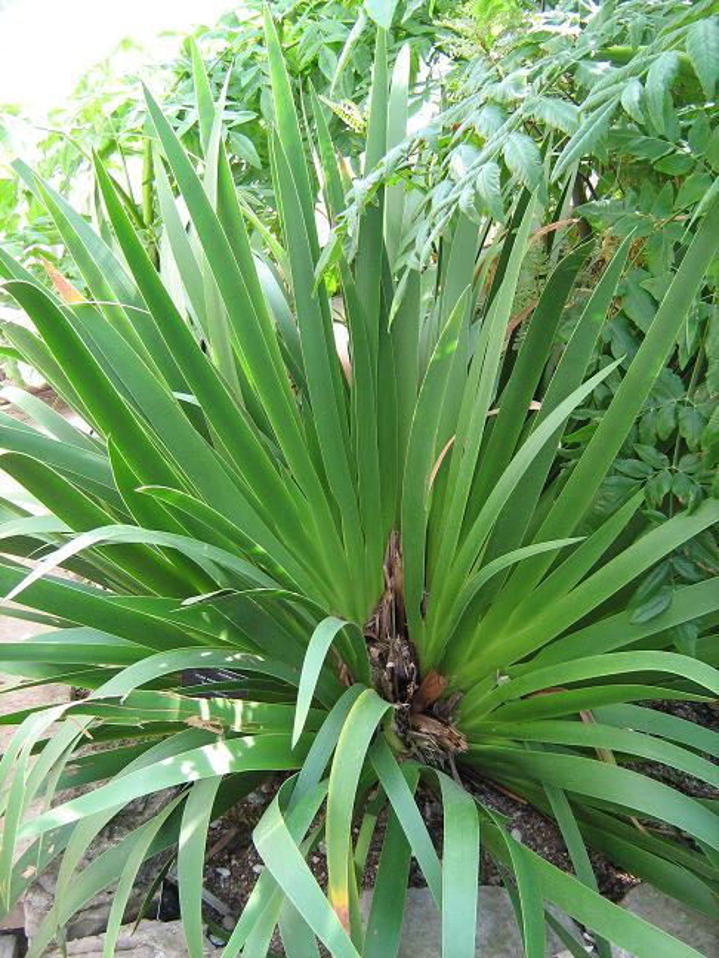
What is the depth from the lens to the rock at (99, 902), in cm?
114.8
